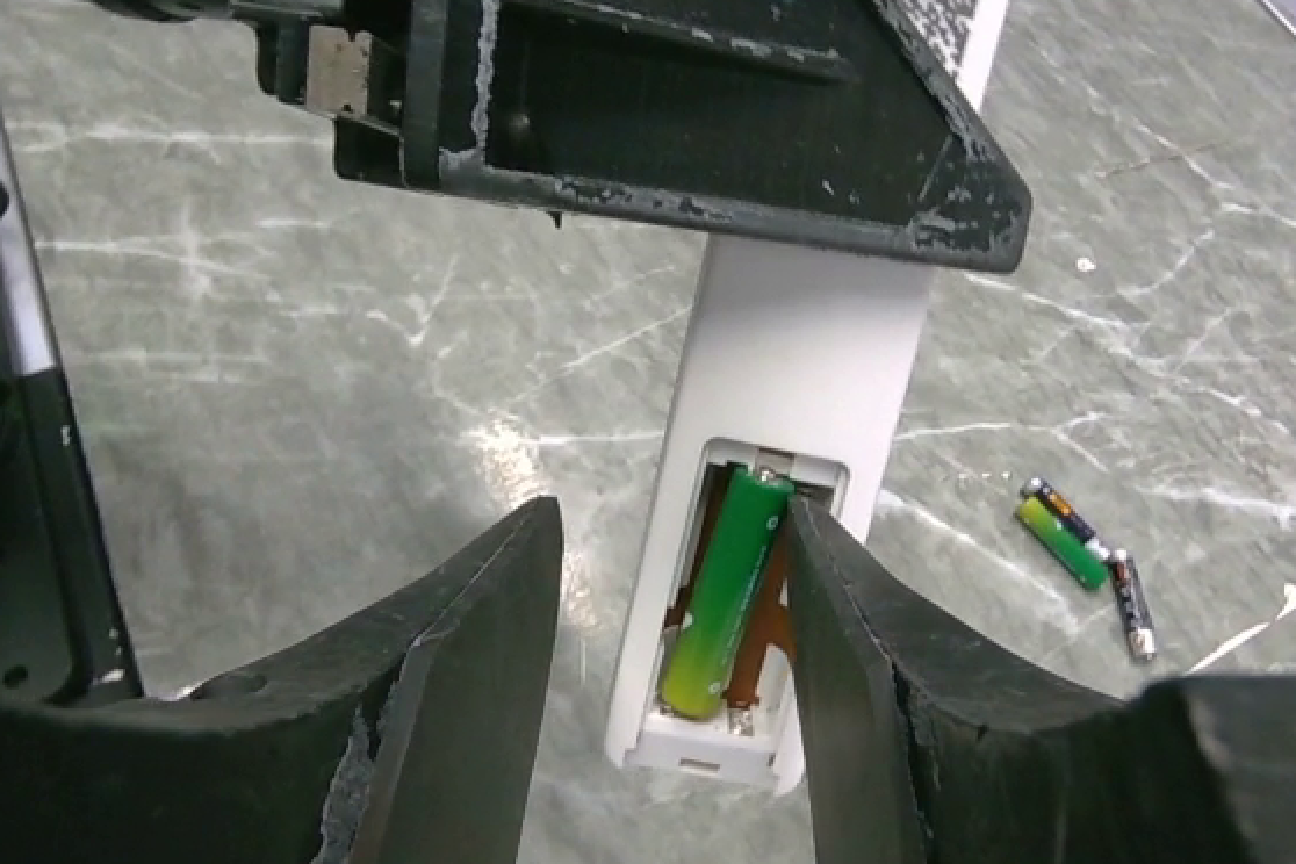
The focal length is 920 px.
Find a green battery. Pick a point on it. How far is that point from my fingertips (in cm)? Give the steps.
Where the fingertips would meet: at (670, 519), depth ≈ 14.9 cm
Green battery: at (756, 505), depth ≈ 14.7 cm
Forward = object depth − fingertip depth = 14.7 − 14.9 = -0.2 cm
Right of the fingertips ≈ 1.4 cm
Down from the fingertips ≈ -0.2 cm
Straight-line distance = √(forward² + right² + down²) = √((-0.2)² + 1.4² + (-0.2)²) = 1.4 cm
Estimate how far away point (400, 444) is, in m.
0.34
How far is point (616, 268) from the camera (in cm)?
39.3
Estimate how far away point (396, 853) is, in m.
0.07
